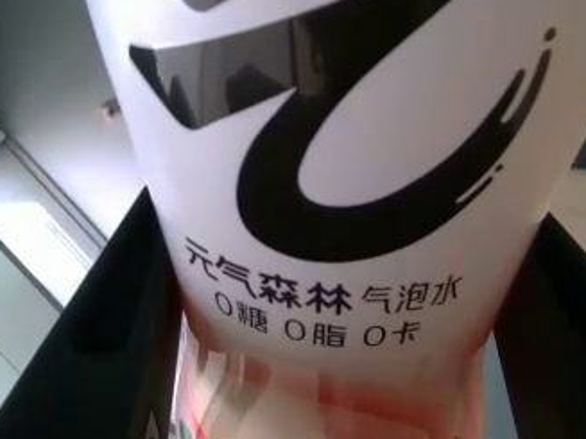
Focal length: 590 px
The front-to-back separation from the spot at (273, 176) back to the spot at (128, 292) is 2.3 cm.
In the real scene, the spot at (262, 108) and the spot at (396, 276) are separated by 2.8 cm, point to point.
The spot at (350, 344) has a depth from the camera of 8.3 cm.
Between the spot at (350, 344) and the spot at (511, 199), the distance is 3.0 cm.
Judging by eye, the spot at (262, 108) is 6.1 cm from the camera.
In camera coordinates, the spot at (396, 276) has a depth of 7.5 cm.
The distance from the camera to the spot at (511, 199) is 7.2 cm.
